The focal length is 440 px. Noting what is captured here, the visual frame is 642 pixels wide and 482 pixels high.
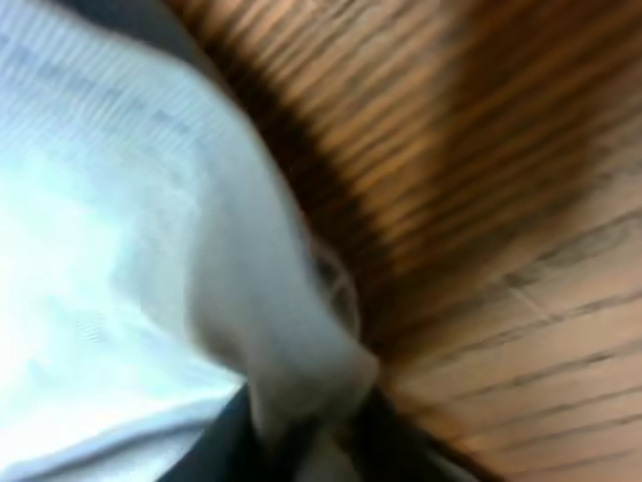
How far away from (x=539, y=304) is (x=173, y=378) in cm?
7.7

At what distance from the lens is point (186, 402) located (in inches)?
4.01

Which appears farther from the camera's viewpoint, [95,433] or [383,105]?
[95,433]

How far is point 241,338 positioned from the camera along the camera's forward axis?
0.265 ft

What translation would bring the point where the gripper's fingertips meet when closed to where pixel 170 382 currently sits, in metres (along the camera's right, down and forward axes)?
(-0.031, -0.002, 0.003)

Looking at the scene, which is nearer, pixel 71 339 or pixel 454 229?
pixel 454 229

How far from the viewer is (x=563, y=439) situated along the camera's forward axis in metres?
0.10

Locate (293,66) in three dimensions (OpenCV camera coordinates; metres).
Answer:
(-0.004, -0.024, 0.060)

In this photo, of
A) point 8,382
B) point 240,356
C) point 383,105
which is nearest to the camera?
point 383,105

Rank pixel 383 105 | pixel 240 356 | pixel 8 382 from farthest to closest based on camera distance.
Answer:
pixel 8 382
pixel 240 356
pixel 383 105

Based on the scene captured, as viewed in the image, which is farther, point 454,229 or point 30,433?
point 30,433

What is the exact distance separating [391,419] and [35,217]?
74 mm

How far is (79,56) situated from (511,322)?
0.08 m

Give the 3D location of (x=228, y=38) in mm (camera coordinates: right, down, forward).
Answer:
(-13, -28, 60)

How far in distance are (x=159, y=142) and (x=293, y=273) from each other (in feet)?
0.10

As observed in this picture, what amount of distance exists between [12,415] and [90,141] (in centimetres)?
10.3

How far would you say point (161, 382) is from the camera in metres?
0.10

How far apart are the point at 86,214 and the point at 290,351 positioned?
1.74 inches

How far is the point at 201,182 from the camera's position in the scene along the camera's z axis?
0.226ft

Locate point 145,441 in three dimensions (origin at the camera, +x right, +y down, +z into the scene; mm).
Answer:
(-48, 54, 116)

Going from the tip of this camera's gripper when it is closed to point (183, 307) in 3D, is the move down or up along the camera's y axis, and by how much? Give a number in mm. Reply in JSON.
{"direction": "up", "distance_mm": 22}

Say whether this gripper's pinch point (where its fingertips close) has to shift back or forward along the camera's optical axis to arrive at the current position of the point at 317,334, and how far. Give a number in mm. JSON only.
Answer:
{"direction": "back", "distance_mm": 18}

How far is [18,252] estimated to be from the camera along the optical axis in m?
0.09

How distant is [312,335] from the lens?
7.7 centimetres

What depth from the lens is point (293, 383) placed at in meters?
0.08

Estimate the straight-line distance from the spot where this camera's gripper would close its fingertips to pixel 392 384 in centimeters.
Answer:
1.9

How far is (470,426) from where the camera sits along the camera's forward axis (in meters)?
0.10
